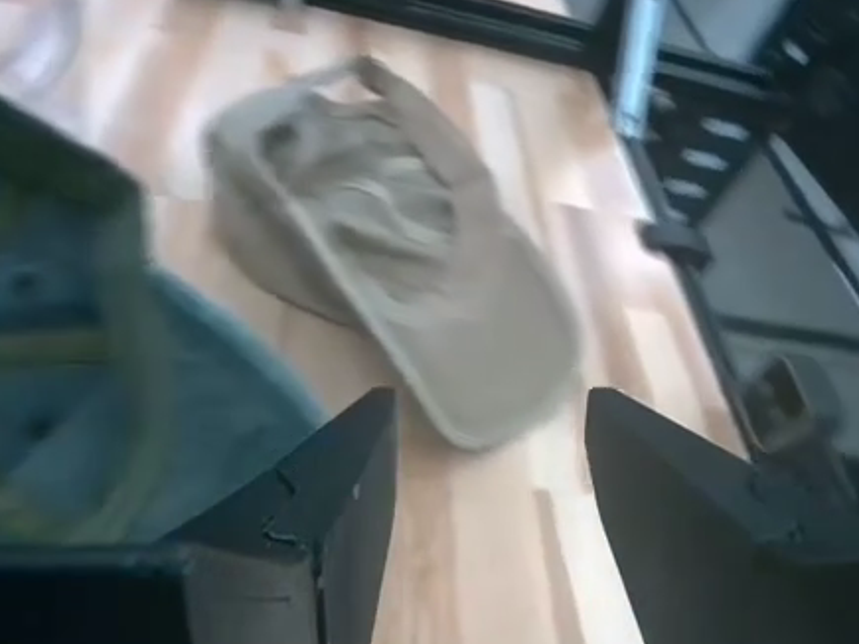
Query: Is the fabric at pixel (366, 226) further left than the gripper is?
1: Yes 2: No
Result: 1
Query: How much reach is still needed along the approach axis to get level with the fabric at pixel (366, 226)?
1: 275 millimetres 2: 187 millimetres
Result: 1
